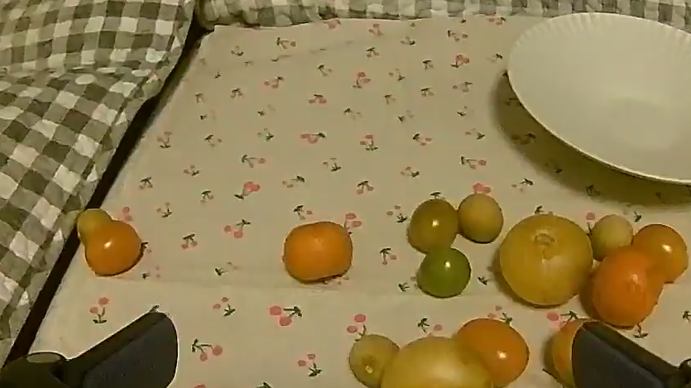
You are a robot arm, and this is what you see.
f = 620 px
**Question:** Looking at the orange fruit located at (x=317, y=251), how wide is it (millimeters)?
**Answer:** ~40 mm

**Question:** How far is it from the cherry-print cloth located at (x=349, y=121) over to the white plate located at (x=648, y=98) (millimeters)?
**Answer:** ~242 mm

